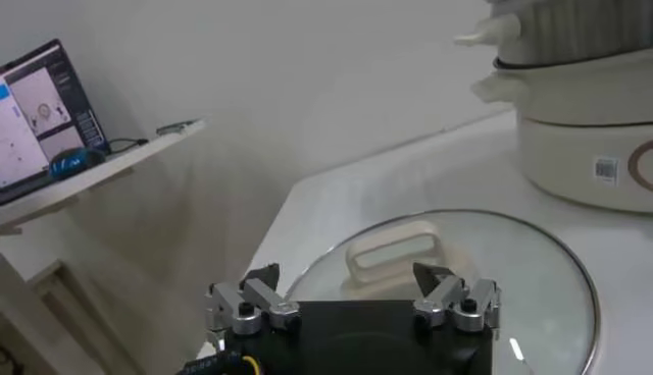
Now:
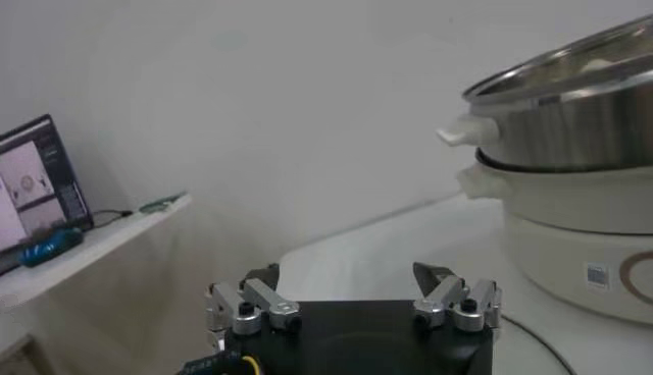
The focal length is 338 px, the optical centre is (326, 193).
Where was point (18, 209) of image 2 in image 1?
[38, 137]
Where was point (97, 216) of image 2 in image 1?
[113, 143]
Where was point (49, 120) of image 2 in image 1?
[59, 46]
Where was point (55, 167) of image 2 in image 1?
[69, 94]
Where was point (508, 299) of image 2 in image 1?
[515, 205]
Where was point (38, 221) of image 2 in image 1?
[58, 148]
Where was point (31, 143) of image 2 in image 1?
[43, 69]
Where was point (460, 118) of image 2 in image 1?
[480, 22]
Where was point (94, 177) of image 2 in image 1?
[108, 108]
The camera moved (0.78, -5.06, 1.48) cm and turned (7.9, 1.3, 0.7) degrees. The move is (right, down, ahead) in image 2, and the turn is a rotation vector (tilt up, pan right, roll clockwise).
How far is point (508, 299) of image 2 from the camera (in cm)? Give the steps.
Same point in image 1: (515, 205)
Lens distortion: small
Without the rotation = (515, 205) rotated by (-7.9, -1.3, -0.7) degrees = (508, 249)
Shift in y = 249 - 299 = -50 px
Pixels from centre = 249 - 193 = 56 px
Depth = (focal length · move down - pixels from centre · move ahead) / shift = (338 · (-5.06) - 56 · 1.48) / (-50) = (-1710.28 - 82.88) / (-50) = -1793.16 / (-50) = 35.9 cm
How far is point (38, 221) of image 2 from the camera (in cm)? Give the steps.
Same point in image 1: (58, 148)
Lens distortion: small
Without the rotation = (58, 148) rotated by (-7.9, -1.3, -0.7) degrees = (47, 198)
Shift in y = 198 - 221 = -23 px
Pixels from centre = 198 - 193 = 5 px
Depth = (focal length · move down - pixels from centre · move ahead) / shift = (338 · (-5.06) - 5 · 1.48) / (-23) = (-1710.28 - 7.4) / (-23) = -1717.68 / (-23) = 74.7 cm
